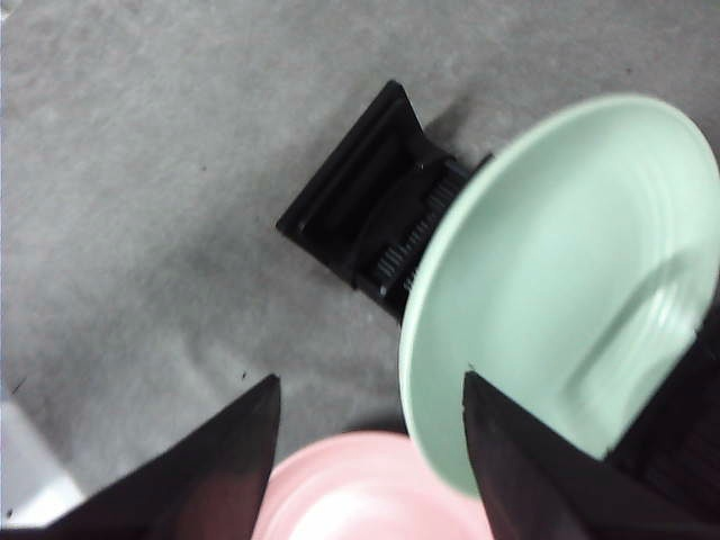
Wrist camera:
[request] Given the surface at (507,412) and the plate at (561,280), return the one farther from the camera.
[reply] the plate at (561,280)
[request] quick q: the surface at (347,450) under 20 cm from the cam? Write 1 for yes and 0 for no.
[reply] 0
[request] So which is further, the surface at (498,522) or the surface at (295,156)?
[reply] the surface at (295,156)
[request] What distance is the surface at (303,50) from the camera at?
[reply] approximately 42.8 cm
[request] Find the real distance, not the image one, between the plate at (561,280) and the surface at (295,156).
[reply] approximately 23.7 cm
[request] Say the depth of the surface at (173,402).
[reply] approximately 38.7 cm
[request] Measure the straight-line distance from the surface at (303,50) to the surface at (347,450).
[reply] approximately 32.0 cm
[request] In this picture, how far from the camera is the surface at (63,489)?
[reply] approximately 39.5 cm
